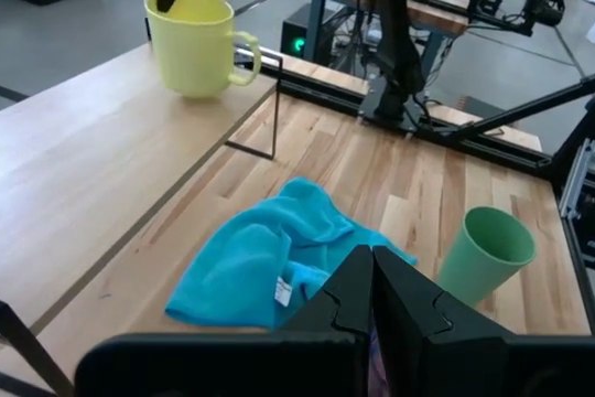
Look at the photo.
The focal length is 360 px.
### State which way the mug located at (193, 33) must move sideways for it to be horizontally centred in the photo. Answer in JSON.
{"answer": "right"}

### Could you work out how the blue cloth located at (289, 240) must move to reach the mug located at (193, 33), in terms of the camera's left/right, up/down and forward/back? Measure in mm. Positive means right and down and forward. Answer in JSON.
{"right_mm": -91, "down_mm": -218, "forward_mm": -51}

